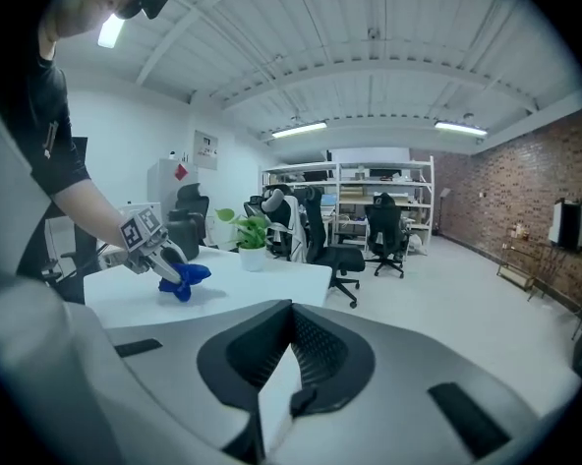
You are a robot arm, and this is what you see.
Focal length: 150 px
how far away is the spot at pixel (180, 195) from the camera in this shot
Measure in centimeters. -> around 136 cm
What distance separates the spot at pixel (307, 104) from the camera (centimeters)? -> around 224 cm
what is distance of the spot at pixel (344, 107) to the camera
Measure in centimeters. -> around 222 cm
Could you figure out which of the spot at pixel (289, 110) and the spot at pixel (162, 162) is farther away? -> the spot at pixel (289, 110)
